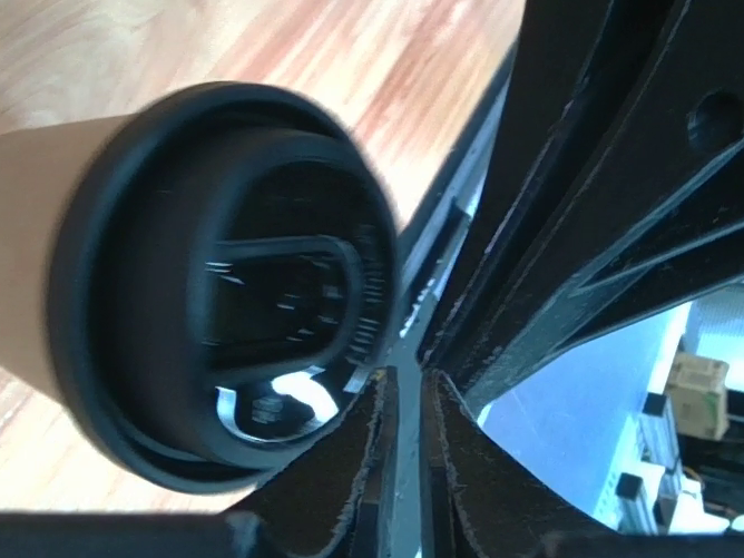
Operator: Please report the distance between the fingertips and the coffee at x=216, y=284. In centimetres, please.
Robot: approximately 4.4cm
